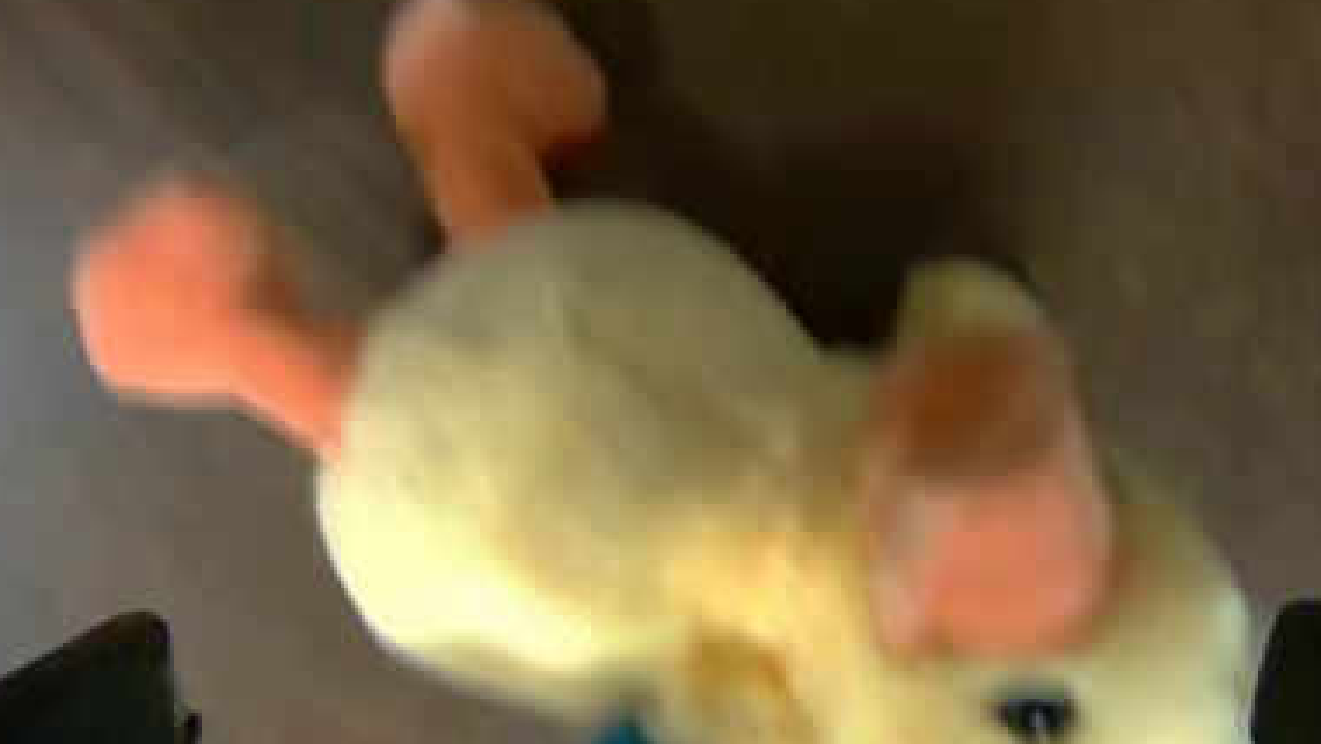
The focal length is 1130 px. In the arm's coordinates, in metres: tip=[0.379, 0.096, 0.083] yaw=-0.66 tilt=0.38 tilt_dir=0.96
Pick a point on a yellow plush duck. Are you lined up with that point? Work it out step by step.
Yellow plush duck: pixel (749, 544)
Spot straight below the gripper: (730, 564)
Error right in the picture ~ 0.002 m
Error up in the picture ~ 0.003 m
Picture right, in the arm's axes = (cos(yaw), sin(yaw)) = (cos(-0.66), sin(-0.66)) = (0.790, -0.613)
Picture up, in the arm's axes = (-sin(yaw), cos(yaw)) = (0.613, 0.790)
Move = error right * picture right + error up * picture up = 0.002 * (0.790, -0.613) + 0.003 * (0.613, 0.790) = (0.003, 0.001) m
Goal = tip + move = (0.379, 0.096) + (0.003, 0.001) = (0.382, 0.097) m
Distance to move = sqrt(0.003**2 + 0.001**2) = 0.003 m
Lined up (within 0.02 m)? 0.003 < 0.02, so yes
